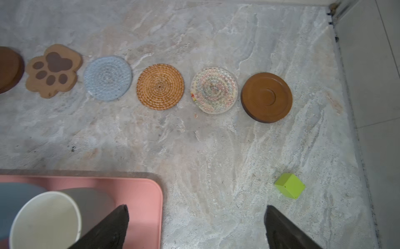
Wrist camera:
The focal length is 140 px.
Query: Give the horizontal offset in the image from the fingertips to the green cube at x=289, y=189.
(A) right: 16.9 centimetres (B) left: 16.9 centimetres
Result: A
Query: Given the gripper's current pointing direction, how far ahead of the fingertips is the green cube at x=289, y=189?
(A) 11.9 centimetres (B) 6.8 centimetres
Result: A
